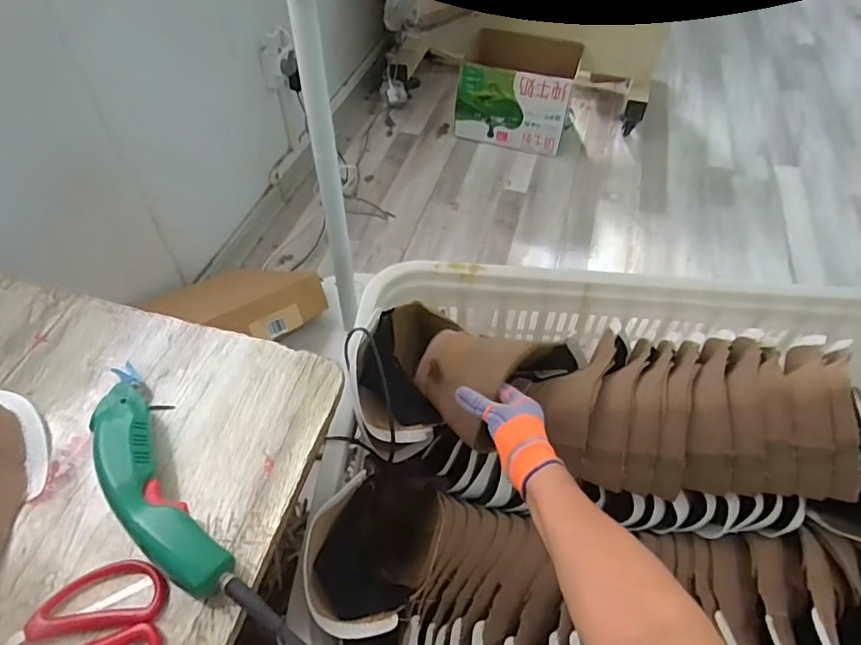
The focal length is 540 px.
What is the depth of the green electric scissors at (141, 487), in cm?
46.1
